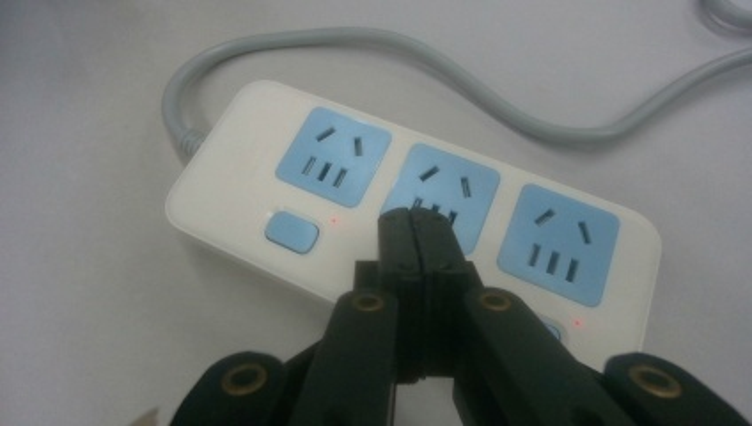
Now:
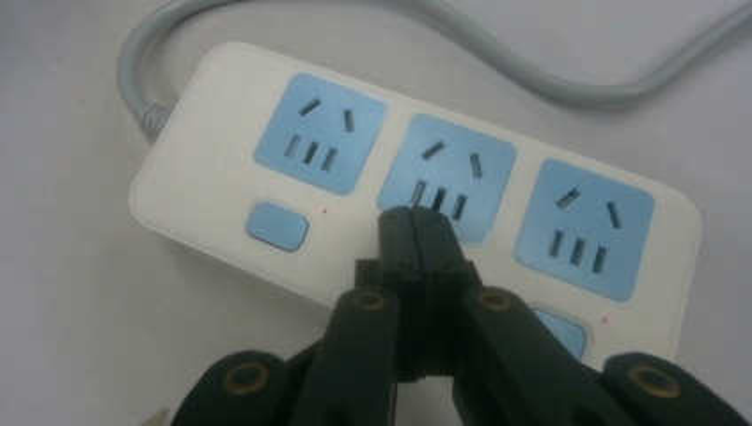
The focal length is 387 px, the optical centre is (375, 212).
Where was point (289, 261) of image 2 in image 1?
[301, 263]
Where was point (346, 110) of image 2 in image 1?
[356, 138]
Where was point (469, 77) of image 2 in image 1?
[463, 118]
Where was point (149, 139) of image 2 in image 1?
[184, 159]
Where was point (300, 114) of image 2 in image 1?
[317, 140]
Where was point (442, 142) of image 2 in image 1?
[437, 167]
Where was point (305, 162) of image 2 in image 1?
[319, 179]
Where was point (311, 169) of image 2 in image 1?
[324, 185]
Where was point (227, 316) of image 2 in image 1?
[239, 318]
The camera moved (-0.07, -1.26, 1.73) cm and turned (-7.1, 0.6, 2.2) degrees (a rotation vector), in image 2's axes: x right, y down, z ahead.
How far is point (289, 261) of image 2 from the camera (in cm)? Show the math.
In image 1: (301, 263)
Lens distortion: small
With the camera's turn undone = (301, 263) rotated by (7.1, -0.6, -2.2) degrees = (299, 218)
Shift in y = 218 − 261 = -43 px
Pixels from centre = 218 − 212 = 6 px
Depth = (focal length × move down − pixels from centre × move ahead) ÷ shift = (387 × (-1.26) − 6 × 1.73) ÷ (-43) = (-487.62 − 10.38) ÷ (-43) = -498 ÷ (-43) = 11.6 cm
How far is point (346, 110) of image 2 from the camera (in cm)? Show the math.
In image 1: (356, 138)
Lens distortion: small
With the camera's turn undone = (356, 138) rotated by (7.1, -0.6, -2.2) degrees = (347, 88)
Shift in y = 88 − 110 = -22 px
Pixels from centre = 88 − 212 = -124 px
Depth = (focal length × move down − pixels from centre × move ahead) ÷ shift = (387 × (-1.26) − (-124) × 1.73) ÷ (-22) = (-487.62 − (-214.52)) ÷ (-22) = -273.1 ÷ (-22) = 12.4 cm
